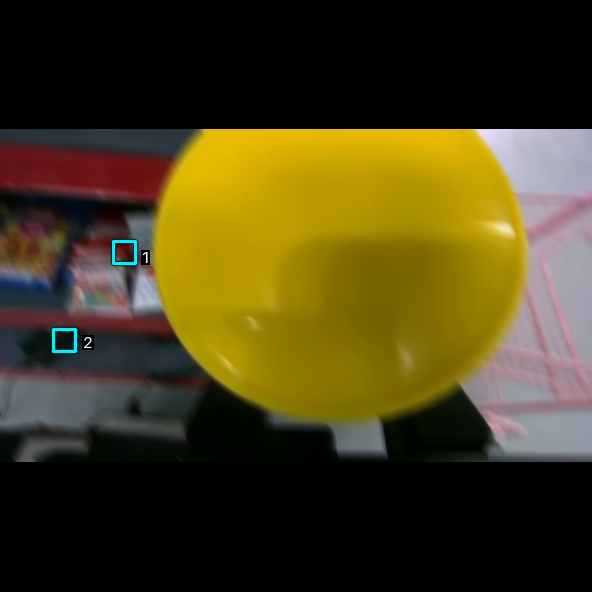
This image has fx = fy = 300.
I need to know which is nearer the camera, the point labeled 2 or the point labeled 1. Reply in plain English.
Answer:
That's the point labeled 1.
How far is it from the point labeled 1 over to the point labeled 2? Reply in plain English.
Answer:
Somewhere around 56.9 centimeters.
